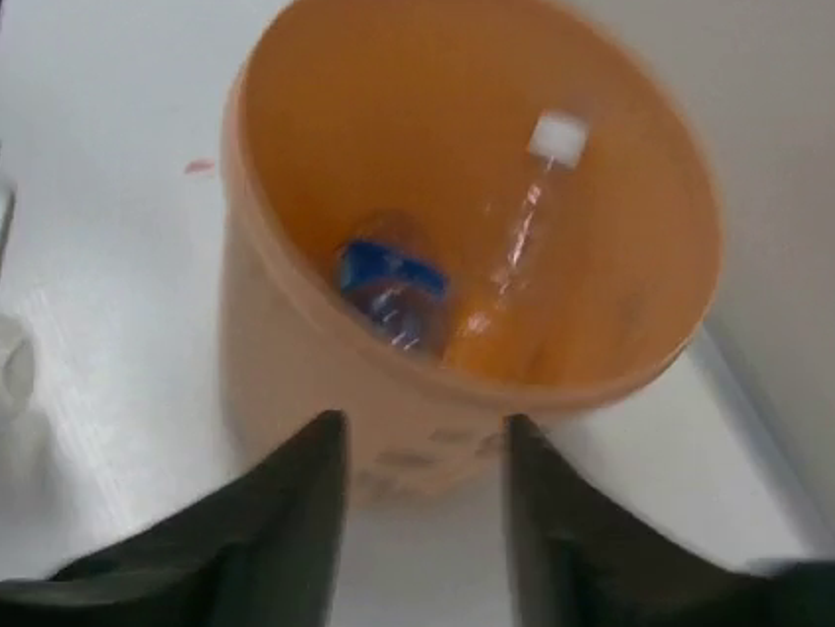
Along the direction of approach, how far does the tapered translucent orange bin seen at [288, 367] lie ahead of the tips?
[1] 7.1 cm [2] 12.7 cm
2
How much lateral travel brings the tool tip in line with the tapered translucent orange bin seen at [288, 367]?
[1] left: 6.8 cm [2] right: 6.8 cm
1
